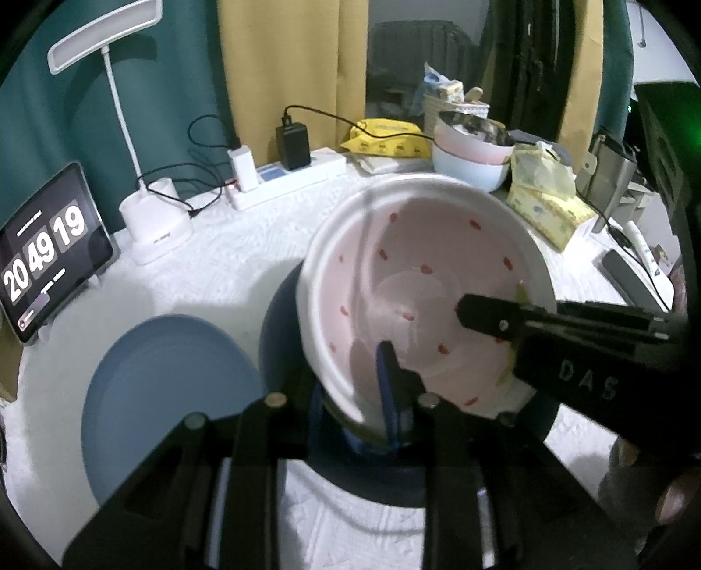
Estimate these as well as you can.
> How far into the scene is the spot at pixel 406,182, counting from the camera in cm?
12.4 centimeters
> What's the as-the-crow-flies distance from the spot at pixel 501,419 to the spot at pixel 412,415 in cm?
2.8 centimeters
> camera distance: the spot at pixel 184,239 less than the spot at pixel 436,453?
no
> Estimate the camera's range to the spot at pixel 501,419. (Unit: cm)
6.3 centimeters
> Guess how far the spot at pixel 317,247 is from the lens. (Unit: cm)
10.9 centimeters
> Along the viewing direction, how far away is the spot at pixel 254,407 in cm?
7.2 centimeters
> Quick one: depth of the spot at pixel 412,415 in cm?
7.2 centimeters
